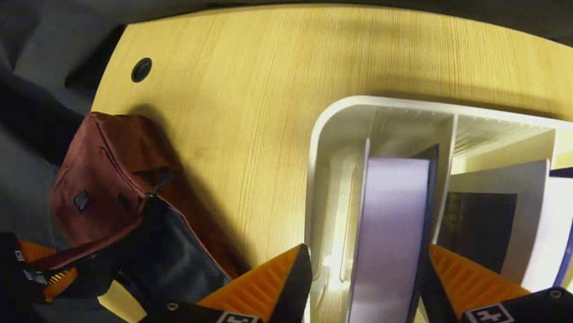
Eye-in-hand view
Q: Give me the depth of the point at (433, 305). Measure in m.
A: Roughly 0.092 metres
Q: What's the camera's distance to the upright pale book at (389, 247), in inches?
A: Roughly 5.0 inches
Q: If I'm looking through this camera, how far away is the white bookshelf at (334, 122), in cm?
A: Roughly 16.9 centimetres
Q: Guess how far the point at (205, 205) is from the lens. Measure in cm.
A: Roughly 38.9 centimetres
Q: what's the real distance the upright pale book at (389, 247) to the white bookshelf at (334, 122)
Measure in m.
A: Roughly 0.094 metres
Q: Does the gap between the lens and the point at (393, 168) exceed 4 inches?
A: Yes
